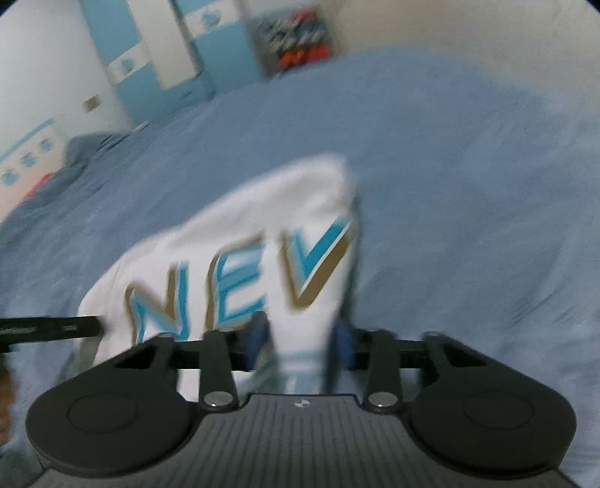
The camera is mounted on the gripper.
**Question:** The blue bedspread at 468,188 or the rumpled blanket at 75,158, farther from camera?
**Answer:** the rumpled blanket

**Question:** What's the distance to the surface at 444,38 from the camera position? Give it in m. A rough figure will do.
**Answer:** 1.48 m

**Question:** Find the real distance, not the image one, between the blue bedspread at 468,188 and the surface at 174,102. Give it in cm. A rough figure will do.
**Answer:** 211 cm

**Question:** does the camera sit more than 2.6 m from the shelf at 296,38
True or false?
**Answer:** false

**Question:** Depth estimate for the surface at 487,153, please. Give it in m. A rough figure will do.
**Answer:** 0.23 m

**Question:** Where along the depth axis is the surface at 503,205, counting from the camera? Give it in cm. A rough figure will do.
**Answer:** 18 cm

